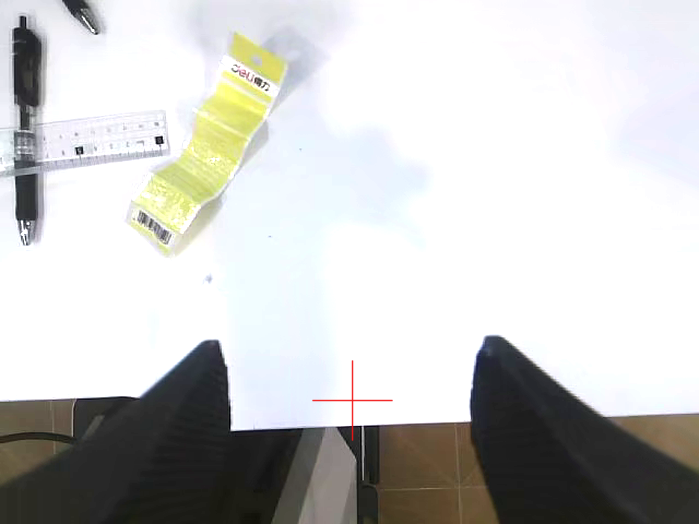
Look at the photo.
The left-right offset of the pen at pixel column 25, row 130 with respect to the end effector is 7.9 inches to the left.
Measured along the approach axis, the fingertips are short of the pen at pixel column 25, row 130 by 9.8 inches.
